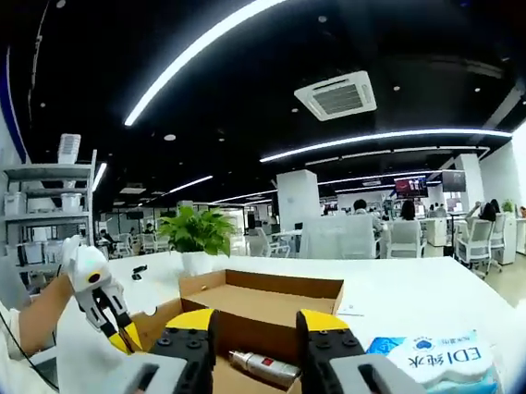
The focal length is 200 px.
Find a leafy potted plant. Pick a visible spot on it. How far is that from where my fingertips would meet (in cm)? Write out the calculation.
Where the fingertips would meet: pixel (266, 303), depth ≈ 12.8 cm
Leafy potted plant: pixel (199, 234), depth ≈ 82.4 cm
Forward = object depth − fingertip depth = 82.4 − 12.8 = 69.6 cm
Right of the fingertips ≈ -23.4 cm
Down from the fingertips ≈ -0.9 cm
Straight-line distance = √(forward² + right² + down²) = √(69.6² + (-23.4)² + (-0.9)²) = 73.4 cm
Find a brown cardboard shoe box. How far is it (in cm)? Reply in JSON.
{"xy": [258, 305], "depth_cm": 32.1}
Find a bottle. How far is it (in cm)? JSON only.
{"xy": [275, 372], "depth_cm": 20.7}
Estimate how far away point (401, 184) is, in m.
2.522
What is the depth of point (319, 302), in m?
0.318
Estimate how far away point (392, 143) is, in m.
3.401
